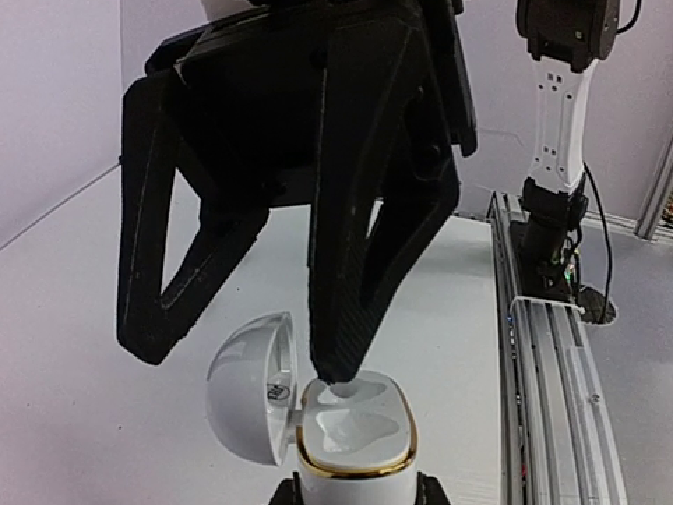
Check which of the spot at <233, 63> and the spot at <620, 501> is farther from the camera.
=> Probably the spot at <620, 501>.
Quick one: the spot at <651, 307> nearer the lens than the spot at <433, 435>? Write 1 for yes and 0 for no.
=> 0
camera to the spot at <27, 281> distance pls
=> It's 54.3 cm away.
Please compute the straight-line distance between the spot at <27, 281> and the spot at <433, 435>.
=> Straight line: 53.6 cm.
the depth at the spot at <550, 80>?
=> 44.4 cm or so.
